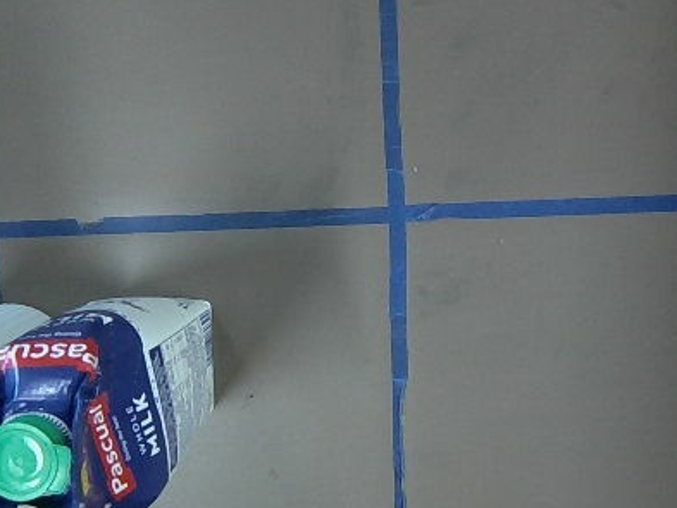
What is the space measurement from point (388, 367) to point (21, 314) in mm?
218

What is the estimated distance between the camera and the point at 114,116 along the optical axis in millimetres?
476

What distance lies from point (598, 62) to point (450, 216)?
0.122 metres

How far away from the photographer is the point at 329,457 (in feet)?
1.645

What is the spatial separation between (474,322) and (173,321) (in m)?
0.180

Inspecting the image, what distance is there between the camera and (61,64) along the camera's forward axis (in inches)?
18.60

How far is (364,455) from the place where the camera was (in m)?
0.500

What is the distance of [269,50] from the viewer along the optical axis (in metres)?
0.467

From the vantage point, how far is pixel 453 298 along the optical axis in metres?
0.484

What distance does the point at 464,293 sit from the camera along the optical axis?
1.586ft

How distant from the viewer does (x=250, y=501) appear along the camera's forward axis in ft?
1.664

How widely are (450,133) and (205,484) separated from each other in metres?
0.266

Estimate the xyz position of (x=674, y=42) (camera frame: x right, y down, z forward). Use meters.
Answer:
(0.193, -0.122, 0.459)

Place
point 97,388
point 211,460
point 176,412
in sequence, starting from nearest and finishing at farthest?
point 97,388 < point 176,412 < point 211,460

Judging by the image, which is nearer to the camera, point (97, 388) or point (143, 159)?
point (97, 388)

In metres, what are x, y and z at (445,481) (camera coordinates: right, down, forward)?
(0.068, 0.144, 0.501)

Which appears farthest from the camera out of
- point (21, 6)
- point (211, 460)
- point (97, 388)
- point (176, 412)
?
point (211, 460)

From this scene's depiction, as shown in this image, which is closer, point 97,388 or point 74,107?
point 97,388

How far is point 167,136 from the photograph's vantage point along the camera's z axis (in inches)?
18.76

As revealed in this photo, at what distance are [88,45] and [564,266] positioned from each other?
307 millimetres

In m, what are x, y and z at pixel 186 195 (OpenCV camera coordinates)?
(-0.090, -0.035, 0.481)

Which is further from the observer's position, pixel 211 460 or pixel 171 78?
pixel 211 460

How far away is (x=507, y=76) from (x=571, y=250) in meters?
0.110
